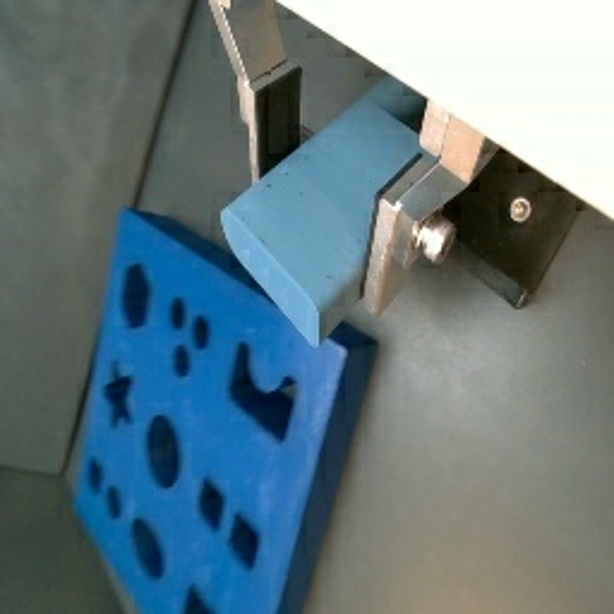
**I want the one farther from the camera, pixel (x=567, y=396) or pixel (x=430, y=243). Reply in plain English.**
Pixel (x=567, y=396).

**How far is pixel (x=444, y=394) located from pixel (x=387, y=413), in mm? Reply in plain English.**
roughly 38 millimetres

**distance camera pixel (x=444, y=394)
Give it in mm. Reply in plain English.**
Somewhere near 224 millimetres.

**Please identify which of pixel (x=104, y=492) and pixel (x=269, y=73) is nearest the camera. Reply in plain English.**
That would be pixel (x=269, y=73).

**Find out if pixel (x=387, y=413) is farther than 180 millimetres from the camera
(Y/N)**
Y

